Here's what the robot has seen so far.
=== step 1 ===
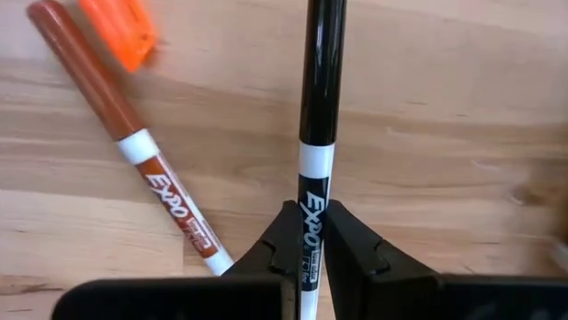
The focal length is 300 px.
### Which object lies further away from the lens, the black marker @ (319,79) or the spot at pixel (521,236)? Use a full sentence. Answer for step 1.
As for the black marker @ (319,79) and the spot at pixel (521,236), the farther away is the spot at pixel (521,236).

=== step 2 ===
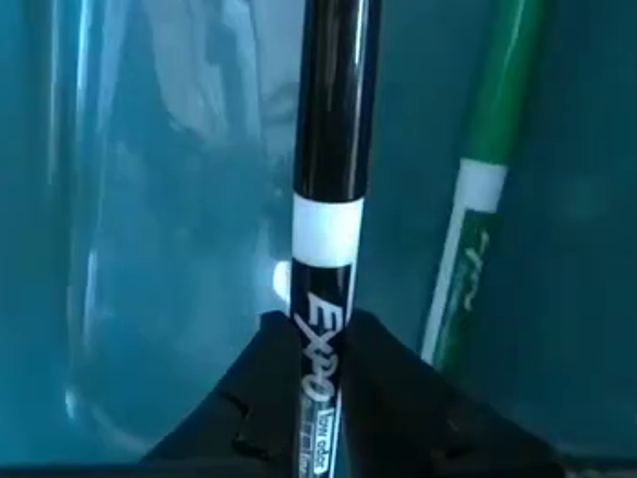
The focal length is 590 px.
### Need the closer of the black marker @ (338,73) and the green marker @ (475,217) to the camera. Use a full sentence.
Between the black marker @ (338,73) and the green marker @ (475,217), the one more in the foreground is the black marker.

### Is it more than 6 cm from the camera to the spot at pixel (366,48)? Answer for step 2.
Yes

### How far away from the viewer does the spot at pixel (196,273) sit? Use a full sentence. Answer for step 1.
The image puts the spot at pixel (196,273) at a depth of 14.7 cm.

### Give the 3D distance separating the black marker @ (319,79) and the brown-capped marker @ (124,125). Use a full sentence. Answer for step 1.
The distance separating the black marker @ (319,79) and the brown-capped marker @ (124,125) is roughly 7.3 cm.

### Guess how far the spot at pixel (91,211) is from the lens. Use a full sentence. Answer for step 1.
In camera coordinates, the spot at pixel (91,211) has a depth of 13.1 cm.

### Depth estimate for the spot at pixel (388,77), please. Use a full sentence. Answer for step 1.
The depth of the spot at pixel (388,77) is 11.4 cm.

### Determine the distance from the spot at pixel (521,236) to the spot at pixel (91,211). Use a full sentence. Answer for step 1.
distance from the spot at pixel (521,236) to the spot at pixel (91,211) is roughly 20.6 cm

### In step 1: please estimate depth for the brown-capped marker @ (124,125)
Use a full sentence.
The range from the camera to the brown-capped marker @ (124,125) is 10.7 cm.

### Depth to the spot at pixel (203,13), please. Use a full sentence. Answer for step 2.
The distance between the lens and the spot at pixel (203,13) is 14.9 cm.

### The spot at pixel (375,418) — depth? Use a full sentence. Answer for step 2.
The distance between the lens and the spot at pixel (375,418) is 7.5 cm.

